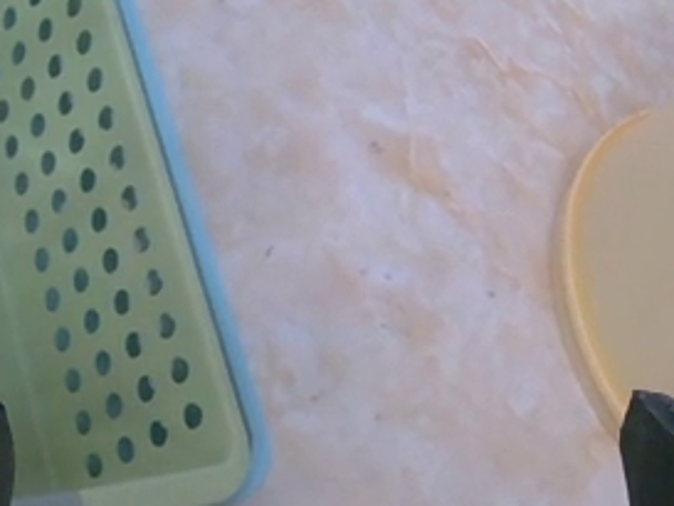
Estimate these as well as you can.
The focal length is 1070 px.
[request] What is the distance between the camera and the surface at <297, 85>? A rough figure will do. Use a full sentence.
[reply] The estimated depth of the surface at <297, 85> from the camera is 50 cm.
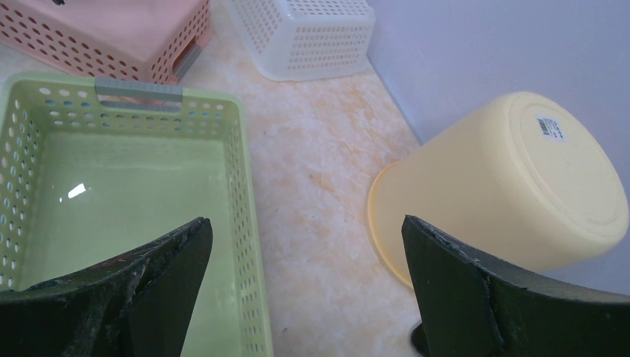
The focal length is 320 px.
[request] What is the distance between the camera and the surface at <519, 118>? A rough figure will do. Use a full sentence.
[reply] The estimated depth of the surface at <519, 118> from the camera is 35 cm.
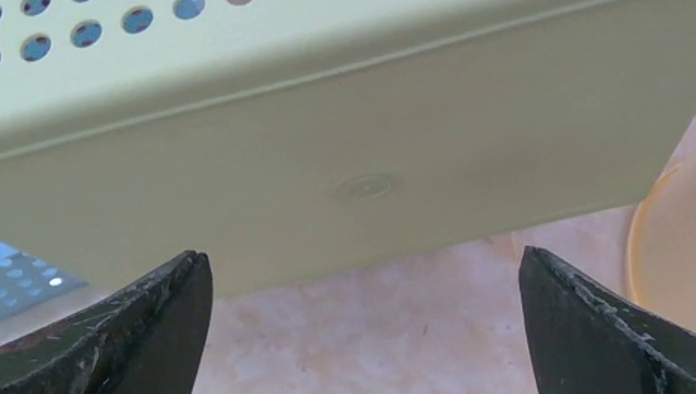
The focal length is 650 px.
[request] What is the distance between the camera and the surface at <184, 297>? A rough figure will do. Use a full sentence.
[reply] The estimated depth of the surface at <184, 297> from the camera is 13 cm.
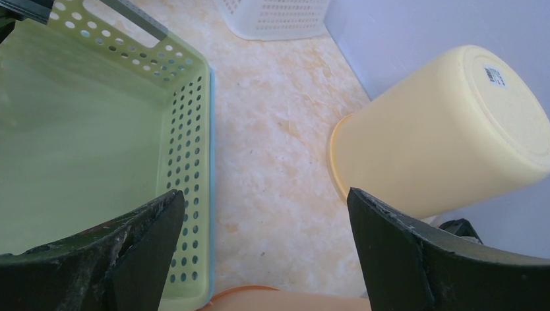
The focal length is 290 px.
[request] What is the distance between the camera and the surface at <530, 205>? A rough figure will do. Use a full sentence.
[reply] The estimated depth of the surface at <530, 205> from the camera is 50 cm.
